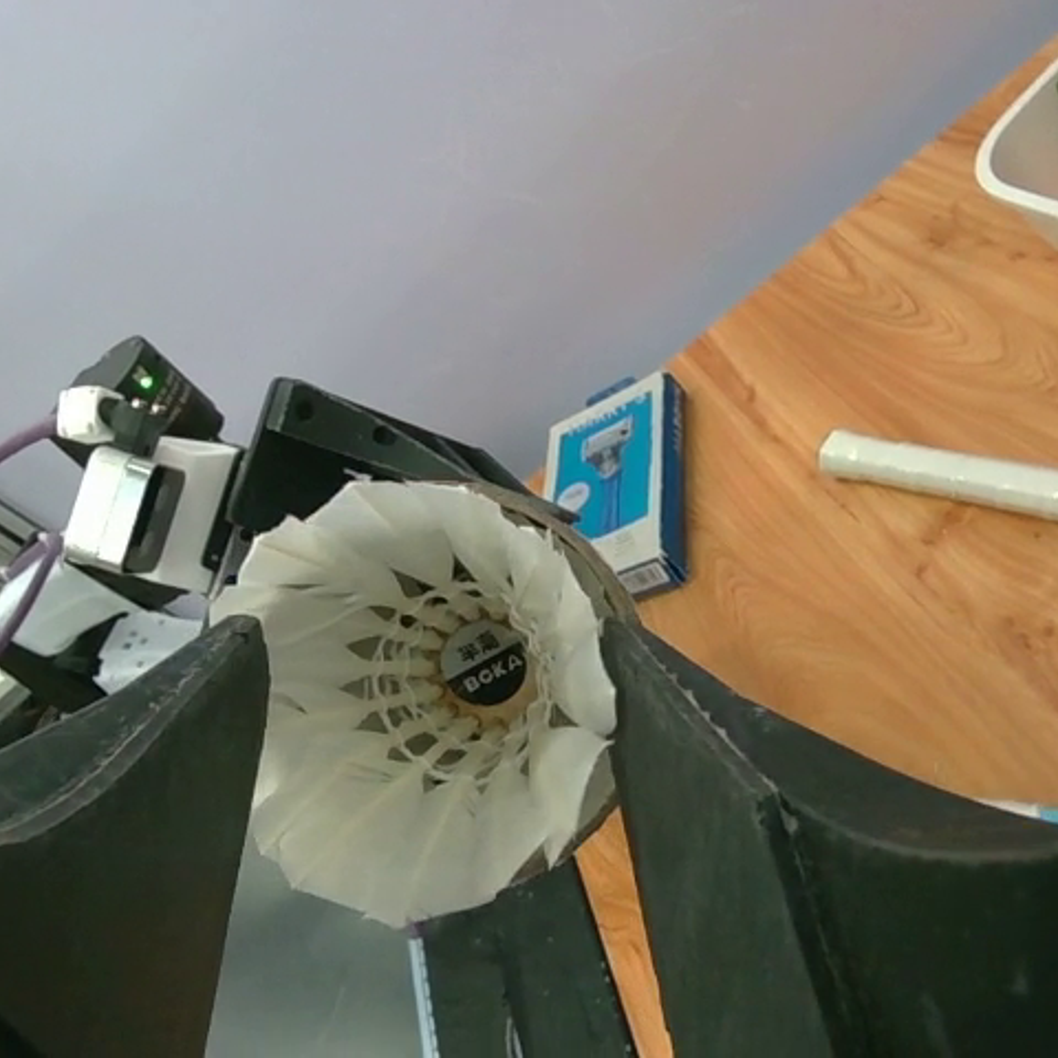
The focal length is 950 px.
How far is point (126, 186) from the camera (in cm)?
72.4
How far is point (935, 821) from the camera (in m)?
0.07
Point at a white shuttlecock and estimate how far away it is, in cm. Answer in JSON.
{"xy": [415, 600], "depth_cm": 17.0}
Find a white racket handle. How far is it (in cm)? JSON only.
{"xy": [1032, 490], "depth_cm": 47.8}
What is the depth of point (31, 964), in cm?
6.5
